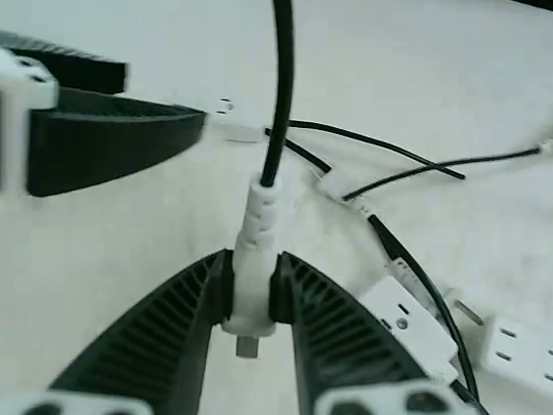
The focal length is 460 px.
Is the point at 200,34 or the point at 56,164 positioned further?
the point at 200,34

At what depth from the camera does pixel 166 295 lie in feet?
0.351

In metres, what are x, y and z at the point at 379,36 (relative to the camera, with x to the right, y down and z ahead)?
(0.083, -0.138, 0.370)

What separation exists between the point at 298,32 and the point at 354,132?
11.9 centimetres

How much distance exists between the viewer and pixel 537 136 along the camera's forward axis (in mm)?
313

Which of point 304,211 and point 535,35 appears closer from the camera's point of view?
point 304,211

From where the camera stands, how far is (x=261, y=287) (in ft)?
0.422

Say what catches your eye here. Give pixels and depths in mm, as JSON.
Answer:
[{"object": "white two-prong plug", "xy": [259, 217], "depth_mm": 122}]

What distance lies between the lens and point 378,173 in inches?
11.85

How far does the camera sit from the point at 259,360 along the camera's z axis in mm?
243

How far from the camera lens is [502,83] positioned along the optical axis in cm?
33.9

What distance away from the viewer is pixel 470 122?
1.053 ft

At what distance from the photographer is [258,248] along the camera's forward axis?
0.125 m

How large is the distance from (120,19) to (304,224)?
25.4 centimetres

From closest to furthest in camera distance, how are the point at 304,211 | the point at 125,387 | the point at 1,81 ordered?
the point at 125,387
the point at 1,81
the point at 304,211

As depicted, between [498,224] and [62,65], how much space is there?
0.247 m

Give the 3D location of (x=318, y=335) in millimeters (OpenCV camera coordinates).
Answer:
(9, 26, 95)

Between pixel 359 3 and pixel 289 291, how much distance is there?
0.345 m
